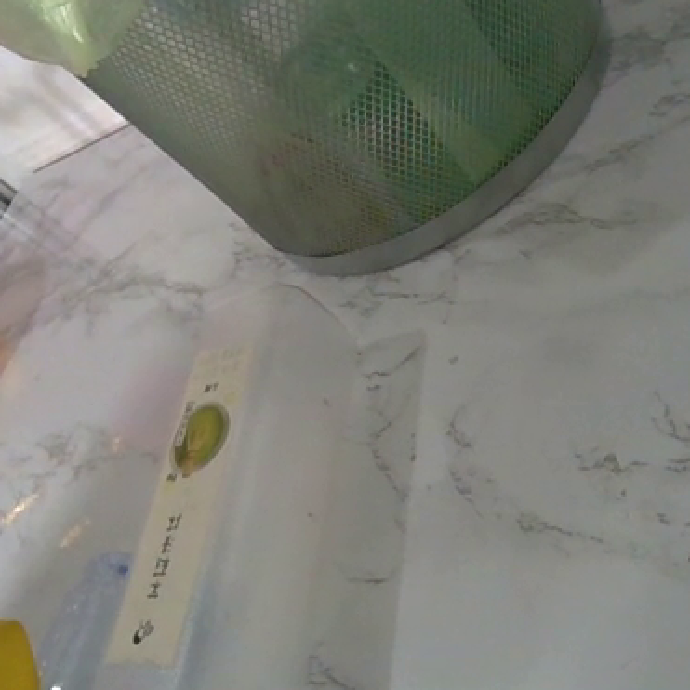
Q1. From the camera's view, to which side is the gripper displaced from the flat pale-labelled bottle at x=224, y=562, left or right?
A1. Right

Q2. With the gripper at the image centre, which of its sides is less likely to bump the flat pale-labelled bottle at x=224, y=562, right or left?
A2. Right

